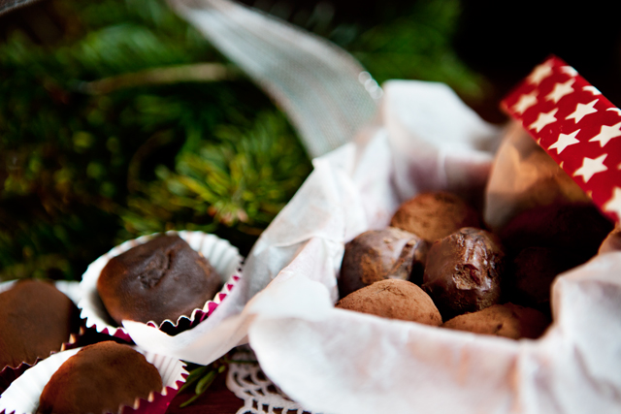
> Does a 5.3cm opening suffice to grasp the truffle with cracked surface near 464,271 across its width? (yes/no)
Yes.
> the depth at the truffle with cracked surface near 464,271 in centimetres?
14cm.
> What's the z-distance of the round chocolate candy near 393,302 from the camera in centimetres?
13cm.
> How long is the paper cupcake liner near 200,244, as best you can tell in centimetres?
5cm.
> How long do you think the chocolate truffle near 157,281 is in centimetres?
3cm.
